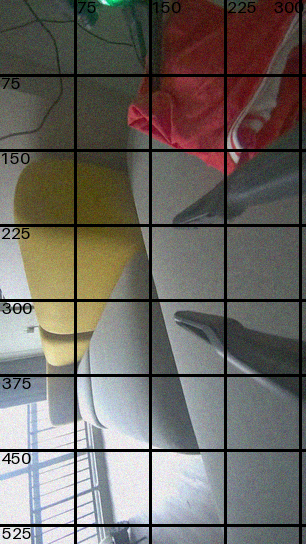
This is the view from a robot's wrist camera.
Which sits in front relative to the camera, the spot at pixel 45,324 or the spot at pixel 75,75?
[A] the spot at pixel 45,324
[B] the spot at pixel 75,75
[B] the spot at pixel 75,75
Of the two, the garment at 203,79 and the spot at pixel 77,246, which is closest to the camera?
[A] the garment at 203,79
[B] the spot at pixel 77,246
[A] the garment at 203,79
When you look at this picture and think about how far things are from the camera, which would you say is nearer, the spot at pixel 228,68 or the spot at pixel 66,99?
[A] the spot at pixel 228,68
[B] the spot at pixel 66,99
[A] the spot at pixel 228,68
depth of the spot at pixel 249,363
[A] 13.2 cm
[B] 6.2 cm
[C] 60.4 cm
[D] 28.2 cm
[B] 6.2 cm
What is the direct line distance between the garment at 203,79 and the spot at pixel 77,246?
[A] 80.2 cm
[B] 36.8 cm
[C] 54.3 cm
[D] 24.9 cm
[C] 54.3 cm
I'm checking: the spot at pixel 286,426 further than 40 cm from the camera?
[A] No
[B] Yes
[A] No
